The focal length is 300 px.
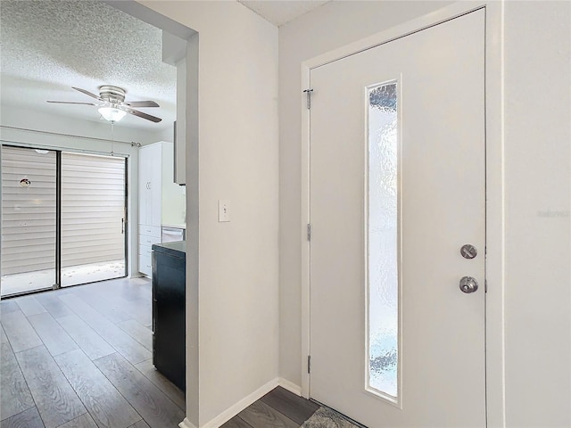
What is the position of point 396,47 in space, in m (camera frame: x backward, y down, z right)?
(-1.52, -0.85, 0.57)

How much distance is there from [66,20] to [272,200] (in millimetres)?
1984

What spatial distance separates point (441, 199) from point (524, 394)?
880mm

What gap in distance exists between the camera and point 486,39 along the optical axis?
50.4 inches

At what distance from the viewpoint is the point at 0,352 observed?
2.61 metres

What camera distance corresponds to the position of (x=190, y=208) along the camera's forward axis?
1655 mm

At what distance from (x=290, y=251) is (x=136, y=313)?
252 cm

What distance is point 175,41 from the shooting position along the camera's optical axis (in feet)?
7.04

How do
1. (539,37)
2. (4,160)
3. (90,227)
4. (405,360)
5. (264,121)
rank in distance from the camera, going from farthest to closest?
(90,227) → (4,160) → (264,121) → (405,360) → (539,37)

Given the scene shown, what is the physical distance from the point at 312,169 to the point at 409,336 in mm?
1080

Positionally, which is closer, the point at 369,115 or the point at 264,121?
the point at 369,115

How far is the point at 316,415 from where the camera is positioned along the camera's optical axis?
1.77 meters

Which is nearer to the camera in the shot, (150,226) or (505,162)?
(505,162)

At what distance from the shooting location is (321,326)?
1855 millimetres

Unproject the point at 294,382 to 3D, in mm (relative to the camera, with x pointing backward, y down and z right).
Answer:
(-2012, 1138, 63)

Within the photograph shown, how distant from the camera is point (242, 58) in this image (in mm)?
1831

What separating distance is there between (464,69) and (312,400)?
202 cm

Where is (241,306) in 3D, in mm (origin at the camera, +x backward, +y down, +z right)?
(-1865, 580, -277)

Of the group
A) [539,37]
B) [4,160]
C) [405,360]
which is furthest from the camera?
[4,160]

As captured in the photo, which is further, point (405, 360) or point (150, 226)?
point (150, 226)

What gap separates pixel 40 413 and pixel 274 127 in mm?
2340

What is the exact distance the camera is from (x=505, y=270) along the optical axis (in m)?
1.27

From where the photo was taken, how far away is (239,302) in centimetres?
185
